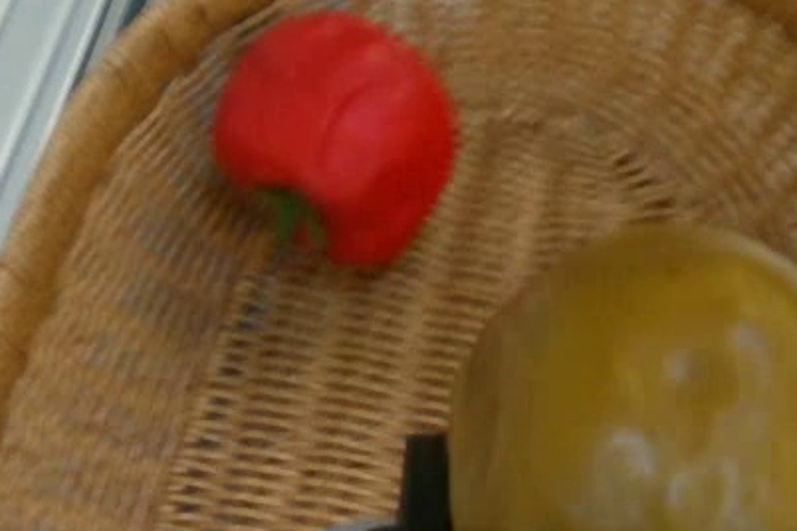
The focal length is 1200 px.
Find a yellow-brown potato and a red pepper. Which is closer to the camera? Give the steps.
Yellow-brown potato: pixel (657, 430), depth ≈ 13.4 cm
Red pepper: pixel (336, 113), depth ≈ 36.2 cm
Depths: 13.4 < 36.2
Closer to the camera: yellow-brown potato
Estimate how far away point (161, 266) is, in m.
0.40
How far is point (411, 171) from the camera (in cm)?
37.0
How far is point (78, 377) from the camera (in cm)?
37.5
